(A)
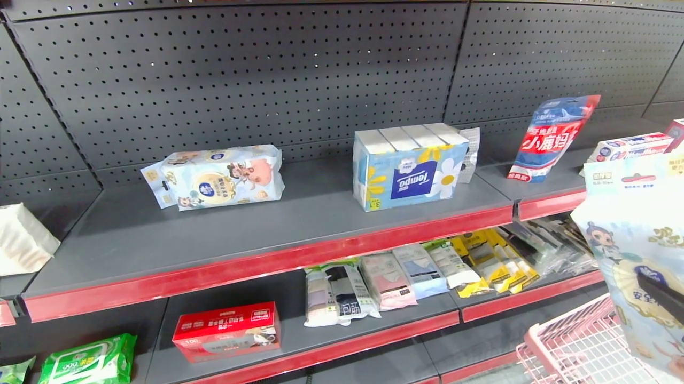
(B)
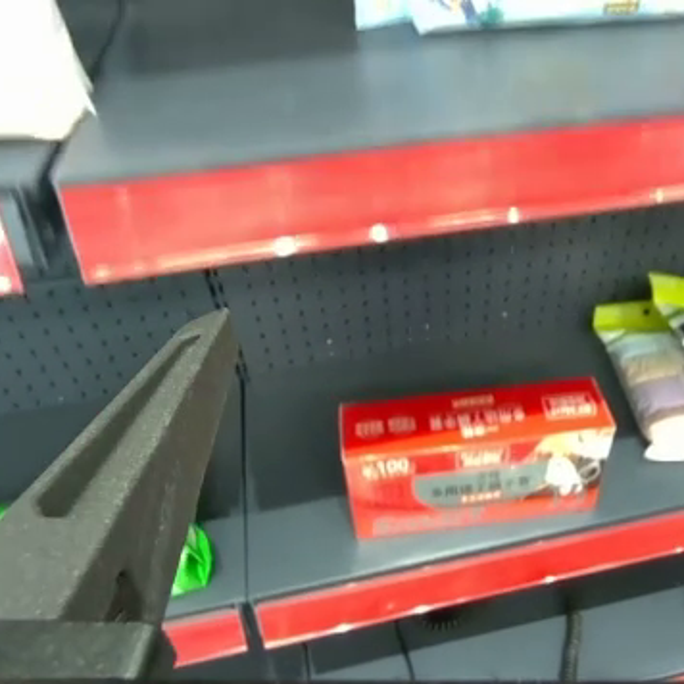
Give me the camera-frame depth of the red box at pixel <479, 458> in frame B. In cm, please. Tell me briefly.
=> Roughly 55.0 cm.
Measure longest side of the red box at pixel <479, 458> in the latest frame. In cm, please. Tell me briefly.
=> Estimated 23.5 cm.
